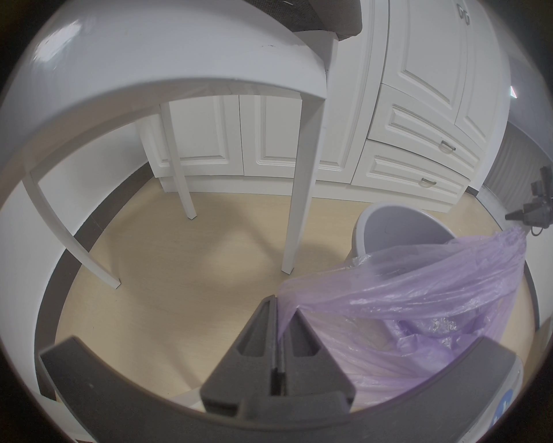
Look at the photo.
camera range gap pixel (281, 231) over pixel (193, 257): 0.085 m
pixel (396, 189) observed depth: 0.529 m
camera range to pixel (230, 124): 0.395 m
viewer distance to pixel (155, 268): 0.334 m
